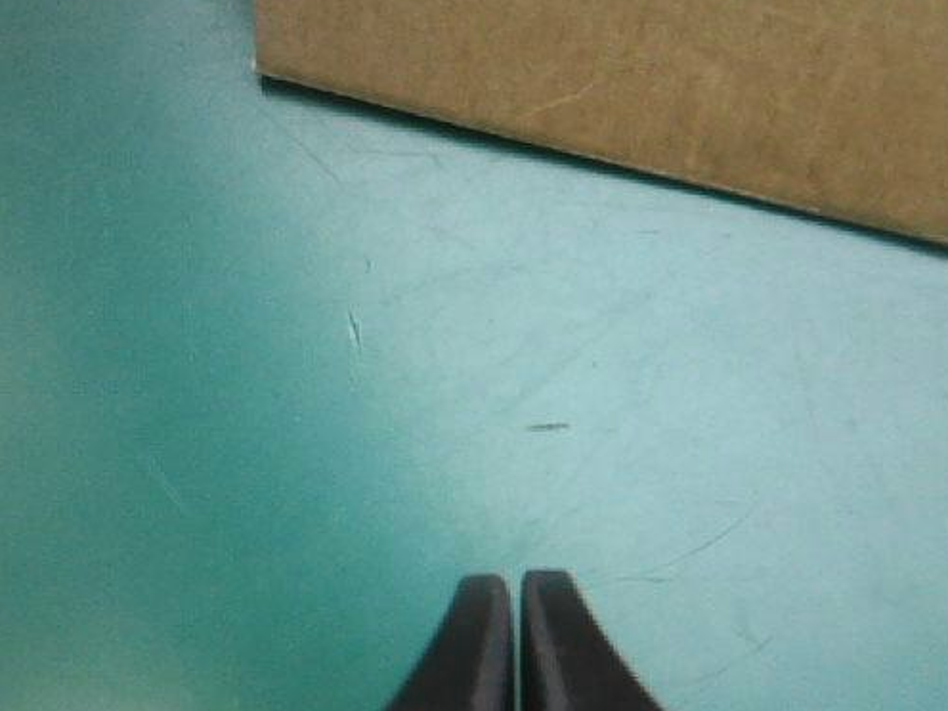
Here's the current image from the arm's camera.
1. left/right + up/down from the gripper's centerline to the brown cardboard box seen at 874,106
81 mm to the right / 57 mm up.
2. How much does the wrist need to advance for the fingertips to be even with the brown cardboard box seen at 874,106?
Roughly 121 mm.
